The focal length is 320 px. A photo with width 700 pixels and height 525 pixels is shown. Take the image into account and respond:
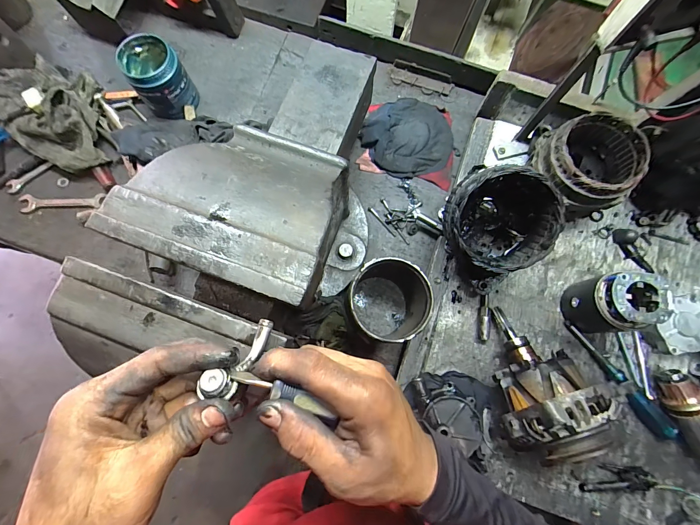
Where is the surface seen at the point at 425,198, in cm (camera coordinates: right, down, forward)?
(13.9, -11.8, 58.0)

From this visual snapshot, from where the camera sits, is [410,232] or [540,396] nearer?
[540,396]

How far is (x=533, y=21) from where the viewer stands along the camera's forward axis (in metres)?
1.401

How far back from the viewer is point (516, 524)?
0.225 m

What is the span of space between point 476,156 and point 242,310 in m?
0.469

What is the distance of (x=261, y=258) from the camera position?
0.869ft

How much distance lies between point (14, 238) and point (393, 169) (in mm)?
680

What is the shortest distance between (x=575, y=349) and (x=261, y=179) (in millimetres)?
518

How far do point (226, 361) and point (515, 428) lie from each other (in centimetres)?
34.6

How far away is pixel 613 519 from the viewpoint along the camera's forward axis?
43.4cm

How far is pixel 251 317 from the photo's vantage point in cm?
37.2

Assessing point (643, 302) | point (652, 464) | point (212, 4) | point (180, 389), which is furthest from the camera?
point (212, 4)

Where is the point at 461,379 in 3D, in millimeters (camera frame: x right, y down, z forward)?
(165, 172, 464)

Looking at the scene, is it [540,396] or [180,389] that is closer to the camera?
[180,389]

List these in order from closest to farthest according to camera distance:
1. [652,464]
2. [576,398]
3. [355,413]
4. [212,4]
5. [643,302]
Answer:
[355,413] → [576,398] → [643,302] → [652,464] → [212,4]

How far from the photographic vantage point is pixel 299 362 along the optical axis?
19.3 centimetres

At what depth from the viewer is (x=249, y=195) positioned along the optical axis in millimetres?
295

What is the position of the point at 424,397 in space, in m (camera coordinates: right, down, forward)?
(0.103, 0.188, 0.438)

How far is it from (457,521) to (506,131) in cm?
58.3

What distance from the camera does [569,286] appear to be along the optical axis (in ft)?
1.654

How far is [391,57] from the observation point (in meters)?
0.608

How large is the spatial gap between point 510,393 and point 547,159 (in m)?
0.324

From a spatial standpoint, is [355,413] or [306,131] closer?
[355,413]
